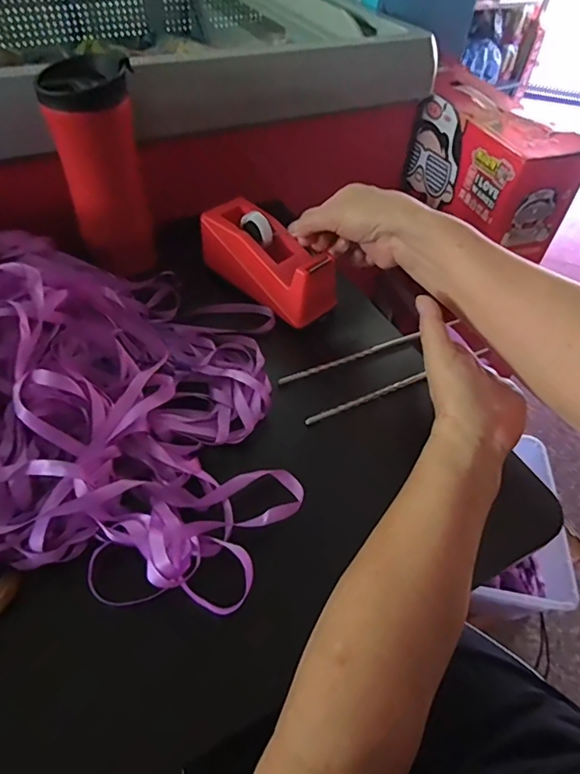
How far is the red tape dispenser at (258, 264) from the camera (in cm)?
49.9
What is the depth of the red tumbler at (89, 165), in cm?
47.6
